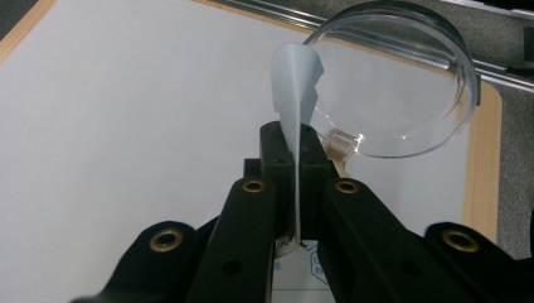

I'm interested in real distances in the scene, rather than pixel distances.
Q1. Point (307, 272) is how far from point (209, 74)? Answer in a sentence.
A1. As the crow flies, point (209, 74) to point (307, 272) is 8.8 inches.

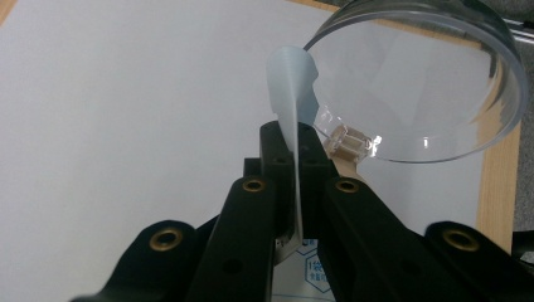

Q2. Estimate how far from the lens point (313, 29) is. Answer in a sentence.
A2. The z-distance from the camera to point (313, 29) is 11.4 inches.

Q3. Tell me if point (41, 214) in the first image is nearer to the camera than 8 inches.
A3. no

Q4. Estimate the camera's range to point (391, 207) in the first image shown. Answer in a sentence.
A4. Looking through the camera, point (391, 207) in the first image shown is about 10.2 inches away.

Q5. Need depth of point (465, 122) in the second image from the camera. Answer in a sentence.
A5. Seen from the camera, point (465, 122) in the second image lies at a depth of 4.2 inches.

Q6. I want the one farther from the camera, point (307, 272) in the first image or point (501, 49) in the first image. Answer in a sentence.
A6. Seen from the camera, of point (307, 272) in the first image and point (501, 49) in the first image the further one is point (501, 49) in the first image.

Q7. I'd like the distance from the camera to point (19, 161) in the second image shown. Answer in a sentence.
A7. Point (19, 161) in the second image shown is at a depth of 9.9 inches.

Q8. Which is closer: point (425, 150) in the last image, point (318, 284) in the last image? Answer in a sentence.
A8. Of point (318, 284) in the last image and point (425, 150) in the last image, the one nearer the lens is point (425, 150) in the last image.

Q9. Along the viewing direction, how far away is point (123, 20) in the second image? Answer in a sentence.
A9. Measured from the camera, point (123, 20) in the second image is 11.5 inches away.

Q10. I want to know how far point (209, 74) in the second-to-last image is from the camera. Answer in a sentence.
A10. The distance from the camera to point (209, 74) in the second-to-last image comes out to 12.0 inches.

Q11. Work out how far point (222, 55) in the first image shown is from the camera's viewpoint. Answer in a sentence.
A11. Point (222, 55) in the first image shown is at a depth of 12.4 inches.

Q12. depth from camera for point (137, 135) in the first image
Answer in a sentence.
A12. In camera coordinates, point (137, 135) in the first image has a depth of 10.8 inches.

